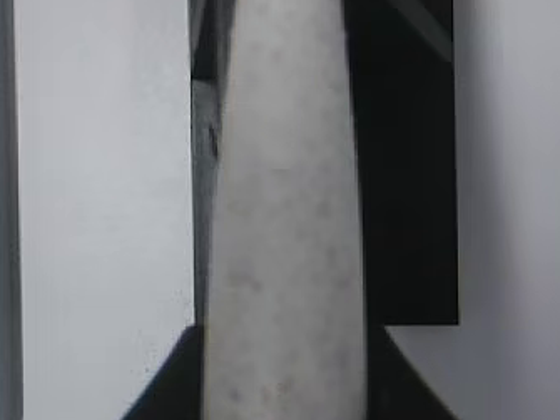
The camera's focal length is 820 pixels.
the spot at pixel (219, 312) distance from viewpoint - 9 cm
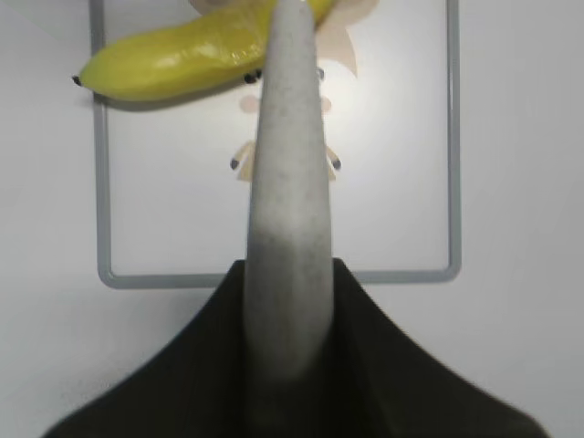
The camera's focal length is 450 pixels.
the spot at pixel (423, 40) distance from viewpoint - 27 cm
